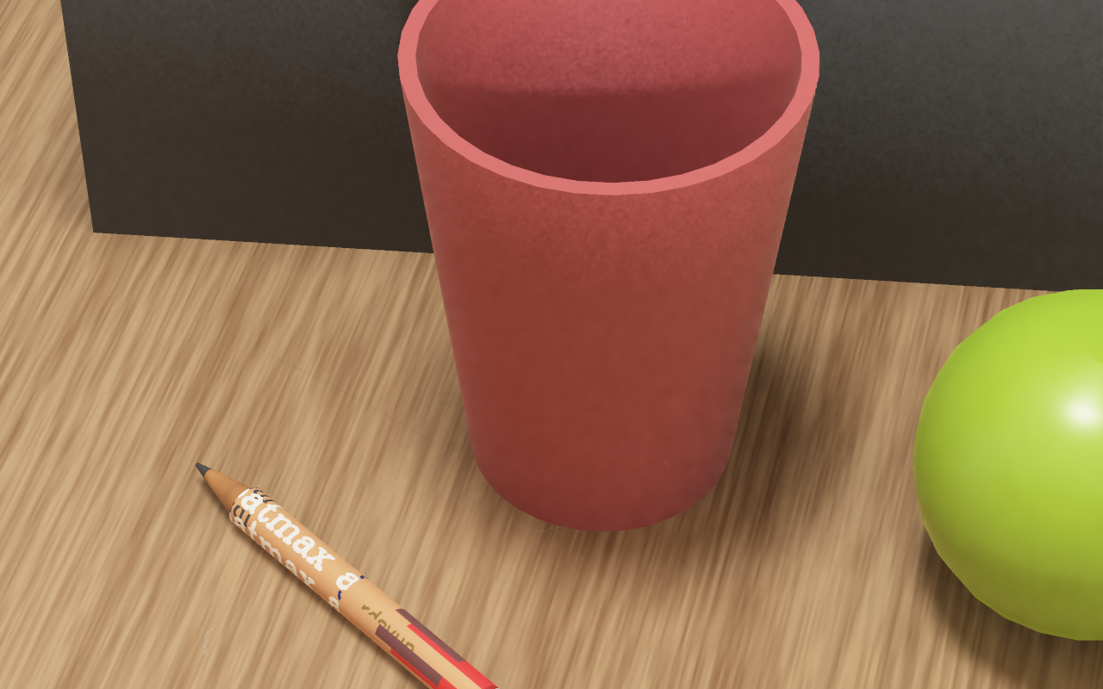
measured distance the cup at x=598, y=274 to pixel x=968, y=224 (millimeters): 119
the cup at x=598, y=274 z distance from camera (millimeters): 504
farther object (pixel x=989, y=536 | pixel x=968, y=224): pixel x=968, y=224
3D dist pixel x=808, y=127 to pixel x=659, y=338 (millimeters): 81
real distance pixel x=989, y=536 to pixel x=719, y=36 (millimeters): 101
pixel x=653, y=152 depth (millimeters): 563
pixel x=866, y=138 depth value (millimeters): 583
